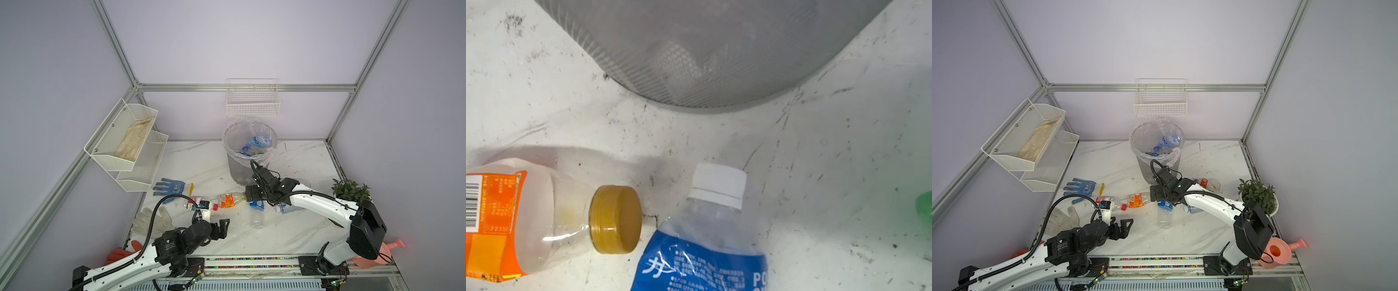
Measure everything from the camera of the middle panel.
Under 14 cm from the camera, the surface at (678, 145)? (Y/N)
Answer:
N
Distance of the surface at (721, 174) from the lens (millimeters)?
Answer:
174 mm
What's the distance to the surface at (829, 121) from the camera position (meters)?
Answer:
0.215 m
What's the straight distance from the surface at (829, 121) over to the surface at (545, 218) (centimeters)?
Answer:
19.4 cm
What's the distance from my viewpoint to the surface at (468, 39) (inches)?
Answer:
9.5 in
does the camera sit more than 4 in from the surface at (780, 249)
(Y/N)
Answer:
Y
